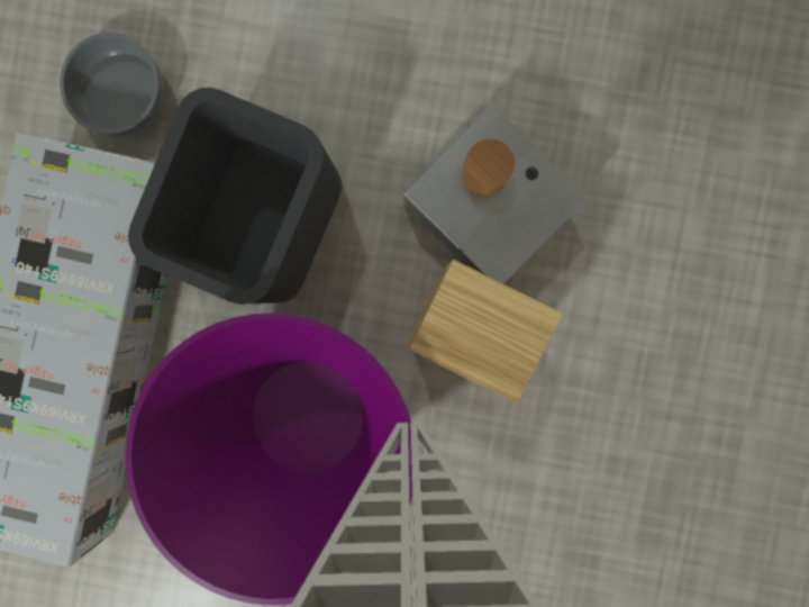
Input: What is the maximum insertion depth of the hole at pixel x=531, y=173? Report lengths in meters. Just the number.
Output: 0.009
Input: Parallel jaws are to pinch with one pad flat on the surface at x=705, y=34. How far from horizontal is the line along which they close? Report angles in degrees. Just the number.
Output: 90
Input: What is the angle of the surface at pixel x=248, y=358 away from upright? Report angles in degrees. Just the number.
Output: 27
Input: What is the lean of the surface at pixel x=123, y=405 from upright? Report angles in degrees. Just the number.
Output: 0
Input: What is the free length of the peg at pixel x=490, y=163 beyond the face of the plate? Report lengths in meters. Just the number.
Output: 0.011
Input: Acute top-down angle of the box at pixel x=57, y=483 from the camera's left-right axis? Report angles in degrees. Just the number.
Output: 77
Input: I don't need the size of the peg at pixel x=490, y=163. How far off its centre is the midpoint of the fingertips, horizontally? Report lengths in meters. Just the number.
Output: 0.116
